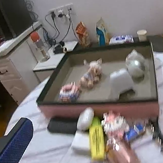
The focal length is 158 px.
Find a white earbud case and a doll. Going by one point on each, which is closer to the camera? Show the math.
White earbud case: at (85, 120), depth ~ 29.9 cm
Doll: at (92, 74), depth ~ 43.1 cm
Depths: 29.9 < 43.1
Closer: white earbud case
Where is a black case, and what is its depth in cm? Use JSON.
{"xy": [62, 126], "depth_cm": 34.2}
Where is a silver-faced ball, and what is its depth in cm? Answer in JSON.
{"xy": [135, 62], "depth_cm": 39.3}
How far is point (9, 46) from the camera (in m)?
1.02
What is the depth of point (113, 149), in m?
0.24
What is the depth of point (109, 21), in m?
1.27
